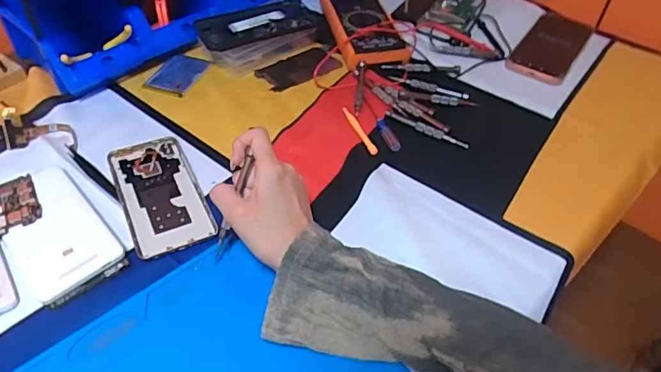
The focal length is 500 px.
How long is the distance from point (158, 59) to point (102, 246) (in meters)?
0.305

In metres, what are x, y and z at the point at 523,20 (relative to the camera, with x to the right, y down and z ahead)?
(0.292, -0.250, 0.747)

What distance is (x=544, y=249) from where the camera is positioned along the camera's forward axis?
0.458 meters

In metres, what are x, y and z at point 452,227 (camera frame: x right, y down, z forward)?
(0.118, 0.040, 0.478)

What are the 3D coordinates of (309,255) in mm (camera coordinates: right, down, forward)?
(-17, 55, 392)

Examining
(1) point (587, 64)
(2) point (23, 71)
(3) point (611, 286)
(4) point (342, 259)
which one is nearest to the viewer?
(4) point (342, 259)

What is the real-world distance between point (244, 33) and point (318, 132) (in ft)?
0.615

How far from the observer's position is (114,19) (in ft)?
2.193

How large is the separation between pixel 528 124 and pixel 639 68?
0.221m

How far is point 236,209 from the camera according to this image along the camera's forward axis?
1.303 ft

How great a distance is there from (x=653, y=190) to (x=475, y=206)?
1050mm

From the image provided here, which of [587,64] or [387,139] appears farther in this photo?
[587,64]

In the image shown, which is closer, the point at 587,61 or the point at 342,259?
the point at 342,259

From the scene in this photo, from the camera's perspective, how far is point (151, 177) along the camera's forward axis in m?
0.513

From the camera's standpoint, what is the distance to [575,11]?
0.799 m

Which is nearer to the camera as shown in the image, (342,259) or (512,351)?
(512,351)

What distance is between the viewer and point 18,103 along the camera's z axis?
59.0cm

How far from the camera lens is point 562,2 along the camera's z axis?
0.815m

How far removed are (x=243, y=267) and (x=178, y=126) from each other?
21.5cm

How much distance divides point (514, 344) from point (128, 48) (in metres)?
0.537

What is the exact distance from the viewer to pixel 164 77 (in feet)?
2.080

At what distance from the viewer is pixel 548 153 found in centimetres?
56.5

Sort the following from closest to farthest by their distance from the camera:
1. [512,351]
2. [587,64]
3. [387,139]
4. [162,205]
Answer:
[512,351], [162,205], [387,139], [587,64]
